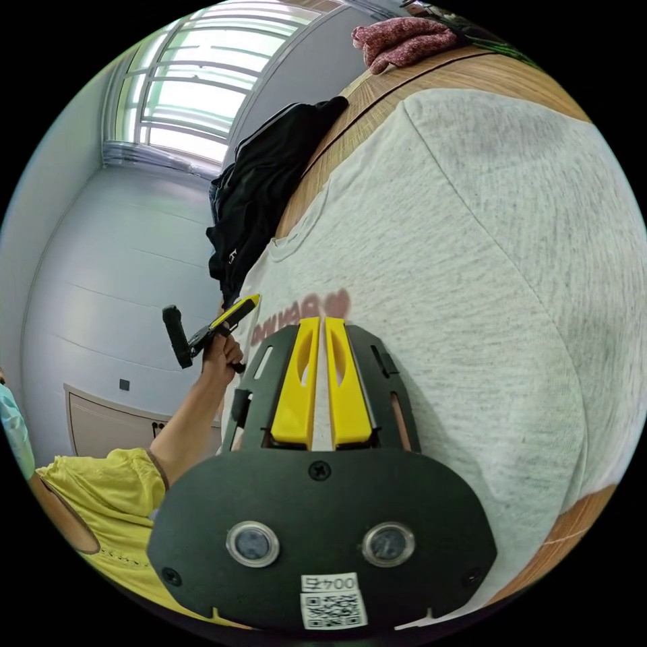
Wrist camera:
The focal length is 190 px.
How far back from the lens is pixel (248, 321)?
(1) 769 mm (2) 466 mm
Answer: 2
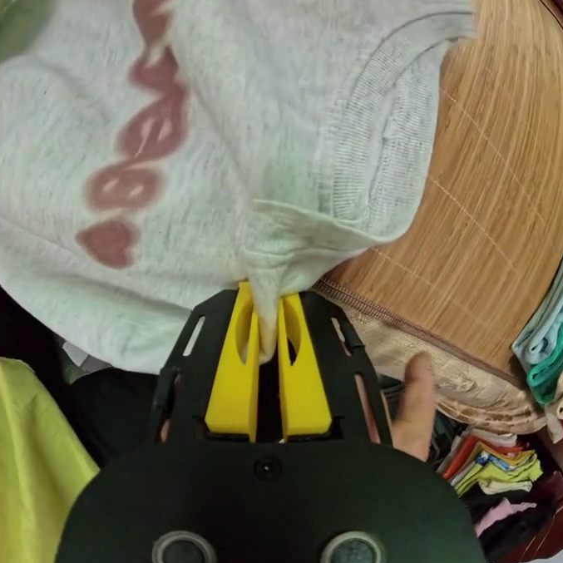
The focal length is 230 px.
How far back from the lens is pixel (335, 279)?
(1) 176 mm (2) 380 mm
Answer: 1
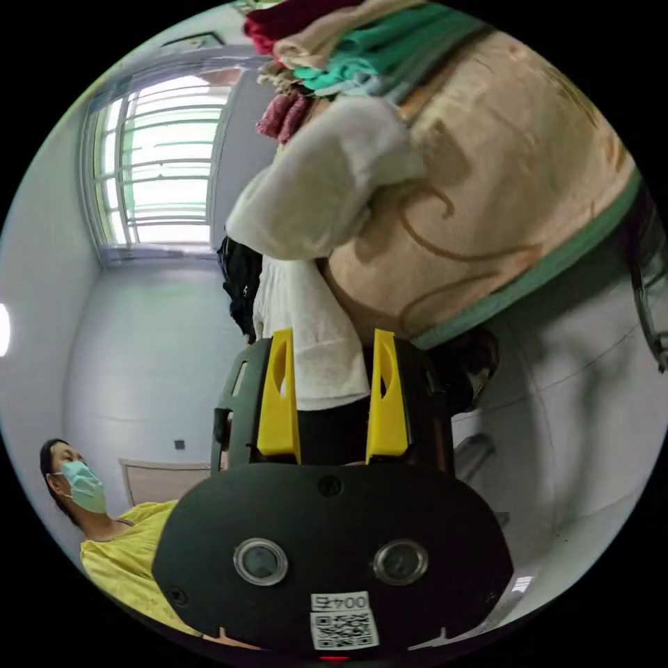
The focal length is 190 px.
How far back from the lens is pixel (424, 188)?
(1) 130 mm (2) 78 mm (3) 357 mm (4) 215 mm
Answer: 1
